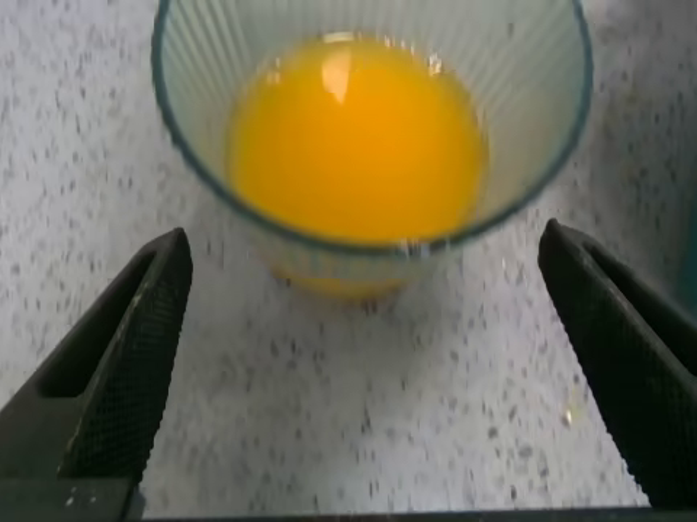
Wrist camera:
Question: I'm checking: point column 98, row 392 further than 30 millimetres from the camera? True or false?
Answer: true

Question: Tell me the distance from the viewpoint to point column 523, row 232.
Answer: 195 millimetres

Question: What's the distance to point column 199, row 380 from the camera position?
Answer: 175 millimetres

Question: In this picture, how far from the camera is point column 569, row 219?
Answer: 198 millimetres

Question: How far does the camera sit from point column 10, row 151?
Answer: 190 millimetres

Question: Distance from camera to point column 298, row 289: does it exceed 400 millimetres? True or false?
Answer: false

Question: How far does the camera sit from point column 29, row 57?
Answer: 200 millimetres

